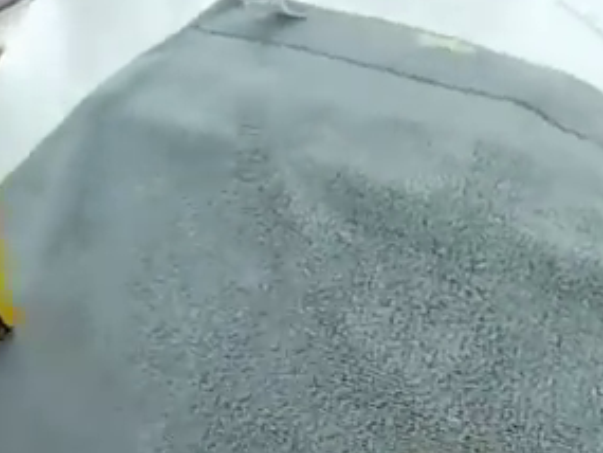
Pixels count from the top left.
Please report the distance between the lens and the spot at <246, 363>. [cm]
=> 13.3 cm
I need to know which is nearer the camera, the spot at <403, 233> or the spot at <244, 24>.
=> the spot at <403, 233>
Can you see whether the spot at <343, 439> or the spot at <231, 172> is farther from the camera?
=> the spot at <231, 172>
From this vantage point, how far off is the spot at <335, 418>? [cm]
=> 12.0 cm
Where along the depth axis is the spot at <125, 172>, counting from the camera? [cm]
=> 19.8 cm
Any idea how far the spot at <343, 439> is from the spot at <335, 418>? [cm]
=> 0.7 cm
